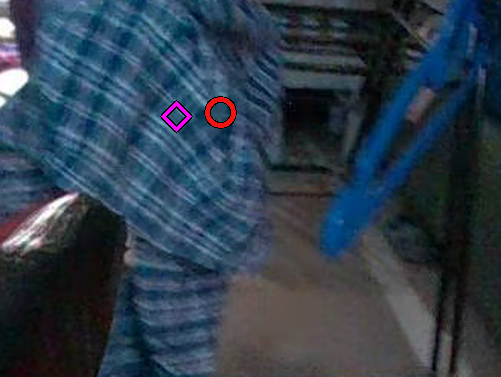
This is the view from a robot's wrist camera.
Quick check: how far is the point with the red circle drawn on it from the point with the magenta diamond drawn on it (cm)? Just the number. 2.7
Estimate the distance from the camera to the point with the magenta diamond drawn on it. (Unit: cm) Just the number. 35.9
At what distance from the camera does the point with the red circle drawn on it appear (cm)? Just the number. 36.8
